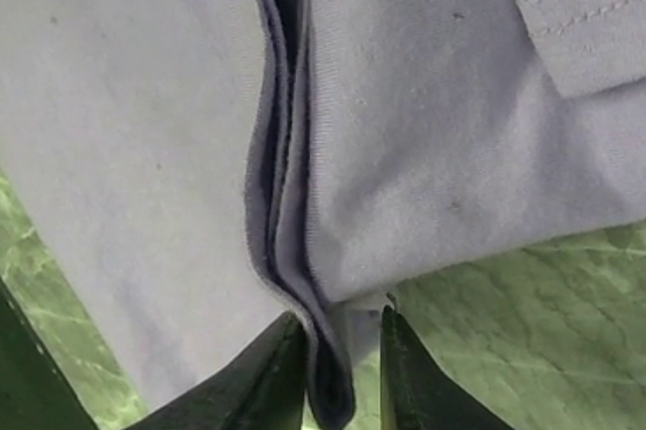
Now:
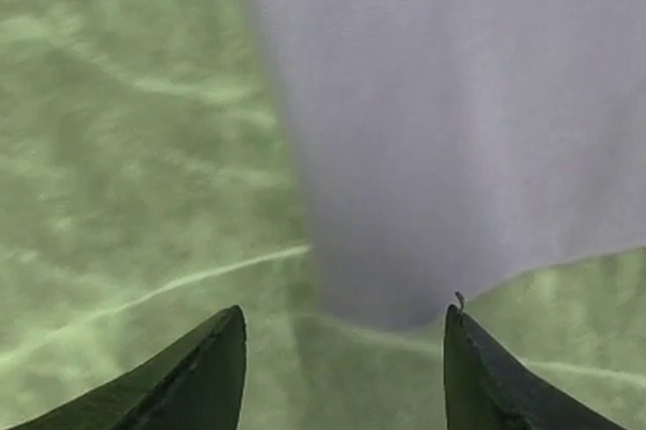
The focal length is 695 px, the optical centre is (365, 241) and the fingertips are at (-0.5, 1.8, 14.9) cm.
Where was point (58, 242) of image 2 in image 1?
[104, 358]
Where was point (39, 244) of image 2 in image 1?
[100, 360]
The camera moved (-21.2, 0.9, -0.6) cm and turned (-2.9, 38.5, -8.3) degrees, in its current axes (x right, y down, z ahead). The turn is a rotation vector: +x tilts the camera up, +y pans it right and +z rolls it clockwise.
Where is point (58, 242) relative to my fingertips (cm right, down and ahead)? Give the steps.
Match in image 1: (104, 358)
Lens distortion: small
With the camera's turn undone = (104, 358) rotated by (2.9, -38.5, 8.3) degrees = (-818, 278)
Disparity in x = -818 - 58 = -876 px
Pixels from centre = -818 - 365 = -1183 px
Depth = (focal length * move right - pixels from centre * move ahead) / disparity = (695 * (-21.2) - (-1183) * (-0.6)) / (-876) = (-14734 - 709.8) / (-876) = -15443.8 / (-876) = 17.6 cm
Right of the camera = (x - centre x) * depth / focal length = (58 - 365) * 17.6 / 695 = -7.8 cm
Down from the camera = (y - centre y) * depth / focal length = (242 - 241) * 17.6 / 695 = 0.0 cm
From the fingertips = (right, down, depth) - fingertips = (-7.8, 0.0, 17.6) - (-0.5, 1.8, 14.9) = (-7.3, -1.8, 2.7) cm
Would closing now pinch that exact spot? no
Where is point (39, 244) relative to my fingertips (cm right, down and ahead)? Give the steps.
Match in image 1: (100, 360)
Lens distortion: small
With the camera's turn undone = (100, 360) rotated by (2.9, -38.5, 8.3) degrees = (-832, 281)
Disparity in x = -832 - 39 = -871 px
Pixels from centre = -832 - 365 = -1197 px
Depth = (focal length * move right - pixels from centre * move ahead) / disparity = (695 * (-21.2) - (-1197) * (-0.6)) / (-871) = (-14734 - 718.2) / (-871) = -15452.2 / (-871) = 17.7 cm
Right of the camera = (x - centre x) * depth / focal length = (39 - 365) * 17.7 / 695 = -8.3 cm
Down from the camera = (y - centre y) * depth / focal length = (244 - 241) * 17.7 / 695 = 0.1 cm
From the fingertips = (right, down, depth) - fingertips = (-8.3, 0.1, 17.7) - (-0.5, 1.8, 14.9) = (-7.8, -1.7, 2.8) cm
Would closing now pinch that exact spot? no
